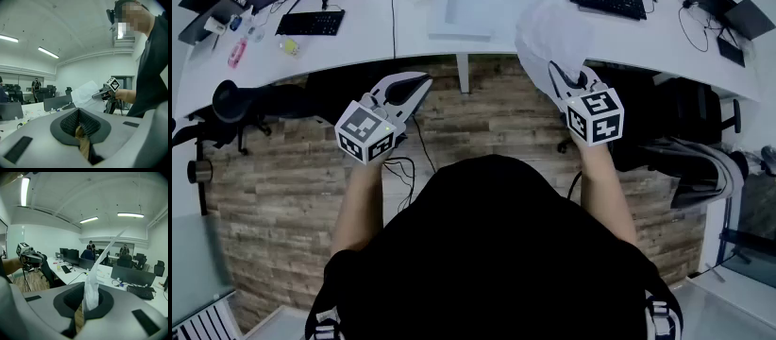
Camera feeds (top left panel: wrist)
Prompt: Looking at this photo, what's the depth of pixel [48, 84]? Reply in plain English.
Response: 3.44 meters or so.

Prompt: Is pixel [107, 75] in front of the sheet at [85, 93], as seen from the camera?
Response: No.

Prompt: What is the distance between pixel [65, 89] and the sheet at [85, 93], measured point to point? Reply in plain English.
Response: It comes to 3.33 meters.

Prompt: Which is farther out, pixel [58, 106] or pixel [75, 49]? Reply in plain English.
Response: Pixel [75, 49], it's more distant.

